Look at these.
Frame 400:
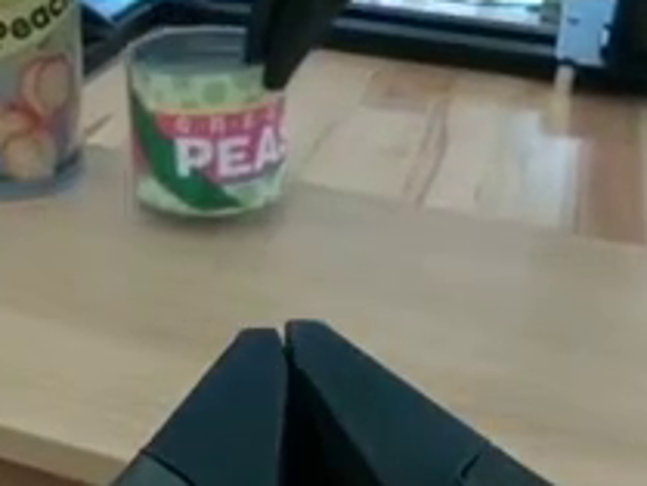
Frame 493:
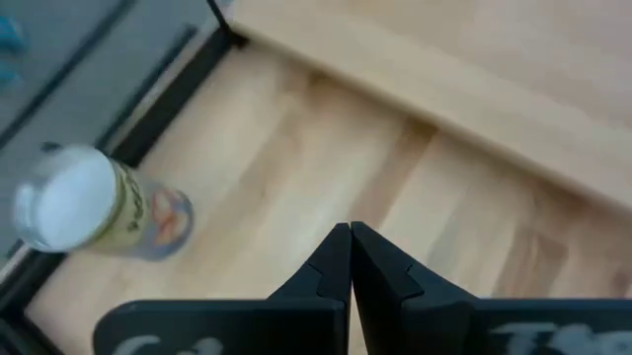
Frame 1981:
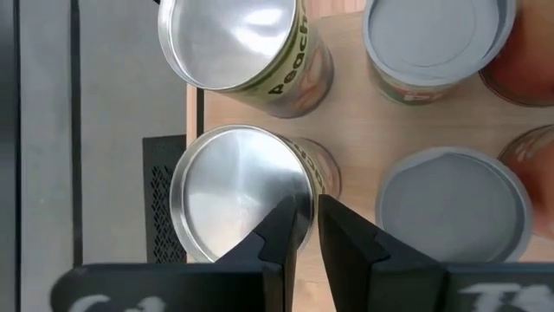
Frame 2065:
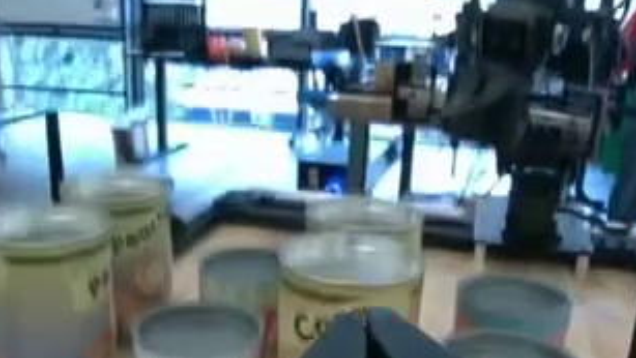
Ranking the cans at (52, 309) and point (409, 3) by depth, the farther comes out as point (409, 3).
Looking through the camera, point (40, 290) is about 31 cm away.
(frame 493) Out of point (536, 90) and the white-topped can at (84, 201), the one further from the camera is point (536, 90).
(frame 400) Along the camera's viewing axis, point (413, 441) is 8 cm out.
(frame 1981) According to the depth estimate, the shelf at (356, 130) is 20 cm from the camera.
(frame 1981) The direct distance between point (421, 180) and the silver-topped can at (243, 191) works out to 9 cm.
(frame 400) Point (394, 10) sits 79 cm from the camera.
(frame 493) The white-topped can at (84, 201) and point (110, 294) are 12 cm apart.
